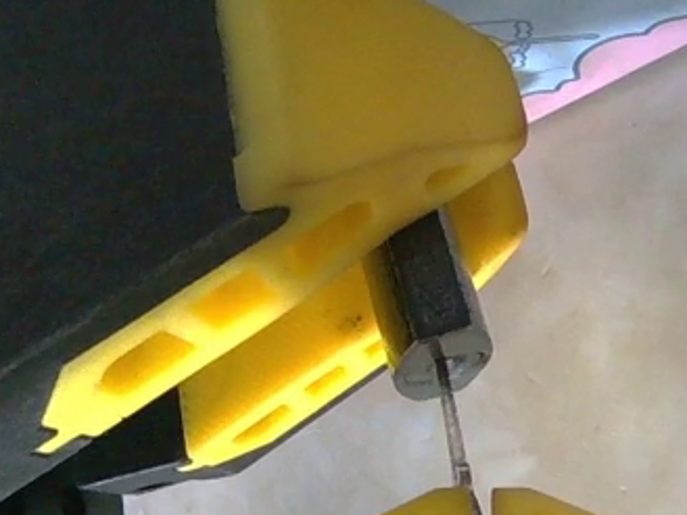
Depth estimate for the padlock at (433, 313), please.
10.0 centimetres
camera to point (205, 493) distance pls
26.3 centimetres
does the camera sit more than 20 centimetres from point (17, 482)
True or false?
False
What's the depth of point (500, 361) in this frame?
15.6 centimetres
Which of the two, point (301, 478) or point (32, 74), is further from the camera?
Point (301, 478)
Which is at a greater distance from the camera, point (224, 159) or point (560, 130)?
Point (560, 130)
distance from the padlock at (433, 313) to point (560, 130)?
6.5 centimetres
